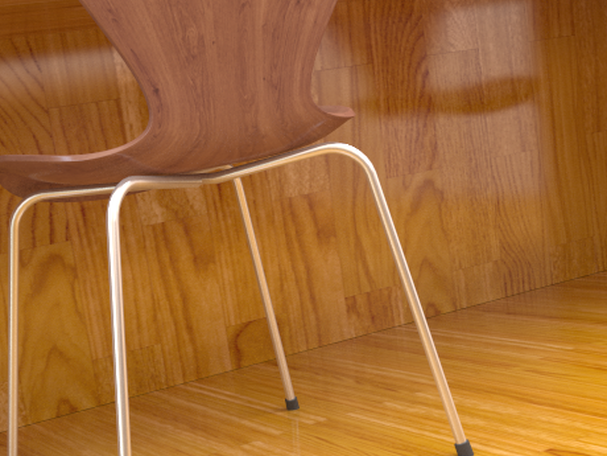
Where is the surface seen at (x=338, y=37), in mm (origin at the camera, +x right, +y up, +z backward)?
(56, 313, -1989)

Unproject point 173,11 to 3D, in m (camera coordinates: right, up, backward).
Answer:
(-0.12, 0.20, -1.11)

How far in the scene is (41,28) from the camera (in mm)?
1615

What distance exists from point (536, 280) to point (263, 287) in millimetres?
852

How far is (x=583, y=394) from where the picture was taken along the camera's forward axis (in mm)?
1467

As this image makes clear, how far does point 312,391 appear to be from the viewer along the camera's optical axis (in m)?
1.67

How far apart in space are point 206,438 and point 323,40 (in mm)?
765

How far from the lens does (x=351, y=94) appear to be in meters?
2.00

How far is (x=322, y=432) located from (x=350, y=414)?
0.08m

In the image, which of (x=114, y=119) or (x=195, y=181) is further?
(x=114, y=119)

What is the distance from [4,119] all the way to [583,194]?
1145mm

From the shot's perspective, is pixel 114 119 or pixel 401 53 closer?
pixel 114 119

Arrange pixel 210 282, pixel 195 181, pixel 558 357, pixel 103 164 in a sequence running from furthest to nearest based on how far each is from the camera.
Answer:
pixel 210 282 → pixel 558 357 → pixel 195 181 → pixel 103 164

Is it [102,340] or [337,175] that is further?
[337,175]

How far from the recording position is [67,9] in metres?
1.44

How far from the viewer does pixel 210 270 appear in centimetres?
186

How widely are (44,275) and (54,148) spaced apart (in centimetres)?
19

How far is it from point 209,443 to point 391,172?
0.74m

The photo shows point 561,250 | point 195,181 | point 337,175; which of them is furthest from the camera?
point 561,250

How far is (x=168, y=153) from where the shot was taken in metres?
1.14

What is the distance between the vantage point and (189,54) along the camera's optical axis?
1.13 m

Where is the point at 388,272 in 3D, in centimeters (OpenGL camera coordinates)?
(15, -8, -205)

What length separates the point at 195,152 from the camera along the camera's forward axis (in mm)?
1161
